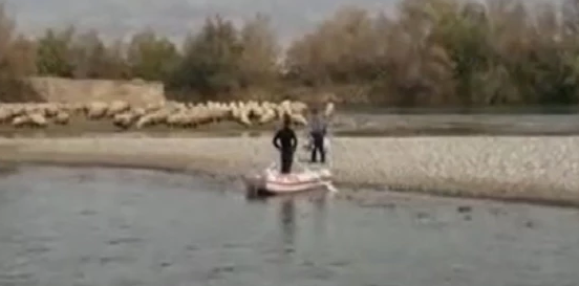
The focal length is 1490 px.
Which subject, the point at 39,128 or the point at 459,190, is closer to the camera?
the point at 459,190

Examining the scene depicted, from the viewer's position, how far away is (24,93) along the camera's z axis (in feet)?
244

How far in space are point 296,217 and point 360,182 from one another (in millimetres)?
6958

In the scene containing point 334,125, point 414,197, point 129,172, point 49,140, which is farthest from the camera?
point 334,125

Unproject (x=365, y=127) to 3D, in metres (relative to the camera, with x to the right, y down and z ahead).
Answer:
(3.46, -0.71, 67.59)

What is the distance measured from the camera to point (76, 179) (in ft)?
138

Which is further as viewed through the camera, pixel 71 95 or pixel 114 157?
pixel 71 95

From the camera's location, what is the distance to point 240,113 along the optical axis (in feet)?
219

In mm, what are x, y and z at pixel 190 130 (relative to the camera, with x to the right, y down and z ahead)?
(-4213, -544, 63651)

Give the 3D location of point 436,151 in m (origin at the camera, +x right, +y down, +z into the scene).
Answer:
(4.77, 0.27, 48.10)

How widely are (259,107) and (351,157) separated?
23.3 metres

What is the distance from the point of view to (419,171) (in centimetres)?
4107

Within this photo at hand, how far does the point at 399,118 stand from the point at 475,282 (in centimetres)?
5586

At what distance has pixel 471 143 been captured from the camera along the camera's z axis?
171ft

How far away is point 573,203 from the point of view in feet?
109

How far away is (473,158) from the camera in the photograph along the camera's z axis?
44.5m

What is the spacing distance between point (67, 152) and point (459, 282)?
29.3 meters

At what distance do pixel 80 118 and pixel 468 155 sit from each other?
25418 mm

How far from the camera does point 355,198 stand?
3583 cm

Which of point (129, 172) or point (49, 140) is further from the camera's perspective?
point (49, 140)

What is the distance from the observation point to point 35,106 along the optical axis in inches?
2651

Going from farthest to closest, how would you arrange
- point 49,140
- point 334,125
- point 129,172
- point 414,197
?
1. point 334,125
2. point 49,140
3. point 129,172
4. point 414,197

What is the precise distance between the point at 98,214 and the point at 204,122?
33.2m
